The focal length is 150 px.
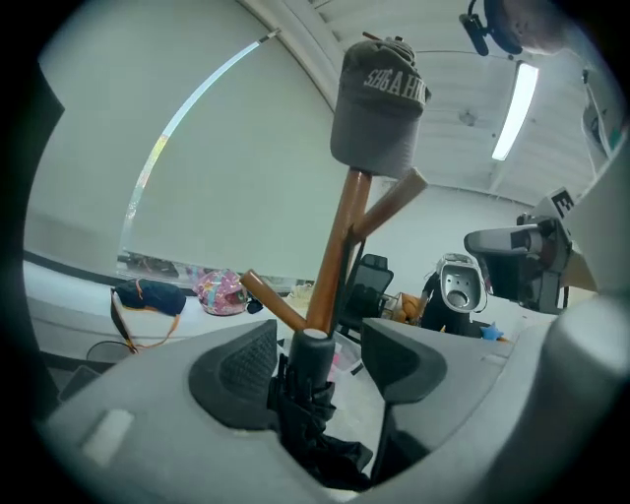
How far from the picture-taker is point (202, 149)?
0.600 meters

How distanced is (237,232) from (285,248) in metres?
0.466

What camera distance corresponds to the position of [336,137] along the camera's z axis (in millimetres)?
173

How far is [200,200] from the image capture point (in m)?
0.679

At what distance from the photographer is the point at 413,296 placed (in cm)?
189.3

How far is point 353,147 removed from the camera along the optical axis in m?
0.156

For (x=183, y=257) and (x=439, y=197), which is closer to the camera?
(x=183, y=257)

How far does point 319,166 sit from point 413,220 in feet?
6.266

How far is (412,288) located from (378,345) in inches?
98.72

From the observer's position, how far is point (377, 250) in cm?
252.7

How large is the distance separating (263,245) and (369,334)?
1.118m

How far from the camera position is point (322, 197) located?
1542mm

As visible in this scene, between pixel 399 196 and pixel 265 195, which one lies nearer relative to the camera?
pixel 399 196

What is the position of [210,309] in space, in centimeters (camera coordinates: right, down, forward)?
(-61.6, 34.6, 71.7)

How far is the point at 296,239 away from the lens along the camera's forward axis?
137.3cm

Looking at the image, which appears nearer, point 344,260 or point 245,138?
point 344,260

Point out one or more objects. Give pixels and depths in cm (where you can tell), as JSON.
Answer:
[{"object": "wooden coat rack", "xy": [335, 247], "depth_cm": 15.8}, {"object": "grey cap", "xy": [379, 109]}, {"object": "low peg", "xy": [274, 300], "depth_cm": 14.1}, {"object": "black umbrella", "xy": [313, 363]}]

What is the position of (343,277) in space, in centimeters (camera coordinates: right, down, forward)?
(2.7, 2.8, 15.2)
